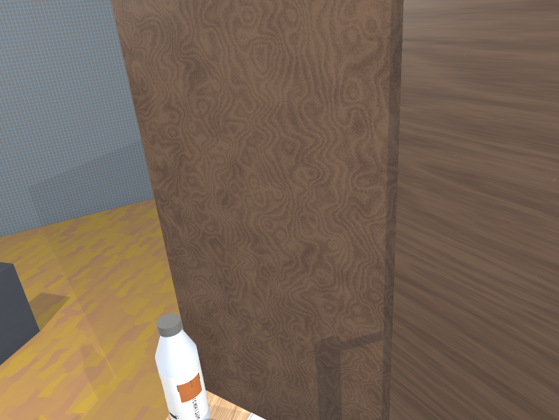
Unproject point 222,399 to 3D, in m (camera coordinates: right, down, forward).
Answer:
(-0.083, 0.276, 0.638)

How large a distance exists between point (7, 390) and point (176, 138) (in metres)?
1.945

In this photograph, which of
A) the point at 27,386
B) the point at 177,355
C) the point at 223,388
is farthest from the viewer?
the point at 27,386

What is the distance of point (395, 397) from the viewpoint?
440 millimetres

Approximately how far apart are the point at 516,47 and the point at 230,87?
0.795 feet

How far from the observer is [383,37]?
31.4 centimetres

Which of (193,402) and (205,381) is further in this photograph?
(205,381)

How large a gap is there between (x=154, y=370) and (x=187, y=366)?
150.8cm

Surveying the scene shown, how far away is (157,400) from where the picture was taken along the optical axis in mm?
1756

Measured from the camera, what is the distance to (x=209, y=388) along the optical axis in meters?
0.647

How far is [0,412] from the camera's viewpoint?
1766 mm

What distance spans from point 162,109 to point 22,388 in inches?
75.77

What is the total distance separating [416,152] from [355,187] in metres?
0.068

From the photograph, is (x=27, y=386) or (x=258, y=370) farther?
(x=27, y=386)

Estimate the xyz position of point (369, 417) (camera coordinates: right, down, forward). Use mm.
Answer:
(100, 229, 484)

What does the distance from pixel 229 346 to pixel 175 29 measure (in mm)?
386

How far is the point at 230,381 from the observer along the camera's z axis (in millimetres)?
609

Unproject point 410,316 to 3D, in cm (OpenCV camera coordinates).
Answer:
(11.4, 9.2, 38.2)

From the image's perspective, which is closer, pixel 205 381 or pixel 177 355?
pixel 177 355

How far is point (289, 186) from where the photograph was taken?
41.5 cm

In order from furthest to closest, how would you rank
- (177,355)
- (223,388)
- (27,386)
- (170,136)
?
1. (27,386)
2. (223,388)
3. (177,355)
4. (170,136)

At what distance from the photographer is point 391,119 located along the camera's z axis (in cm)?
33.5

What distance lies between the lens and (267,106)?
393 mm
